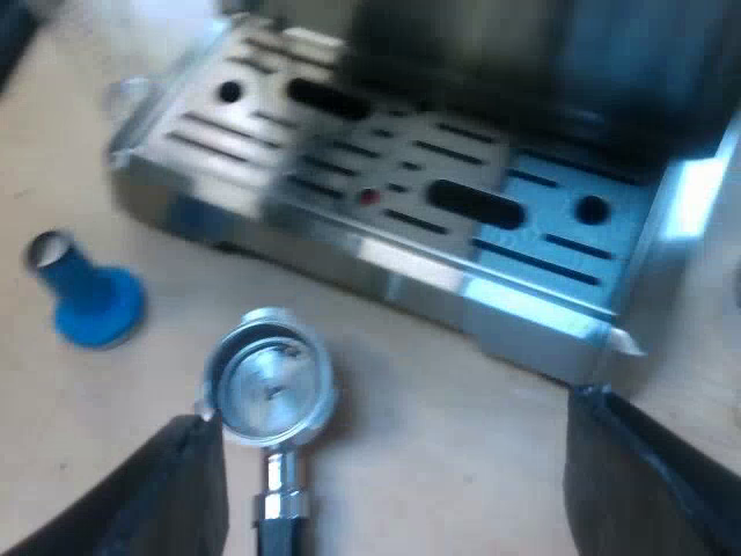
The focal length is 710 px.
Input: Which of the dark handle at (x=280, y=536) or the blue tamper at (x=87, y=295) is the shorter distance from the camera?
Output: the dark handle
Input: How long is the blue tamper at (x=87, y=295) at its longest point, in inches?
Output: 2.9 inches
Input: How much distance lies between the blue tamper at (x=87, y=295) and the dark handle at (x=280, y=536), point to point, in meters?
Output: 0.177 meters
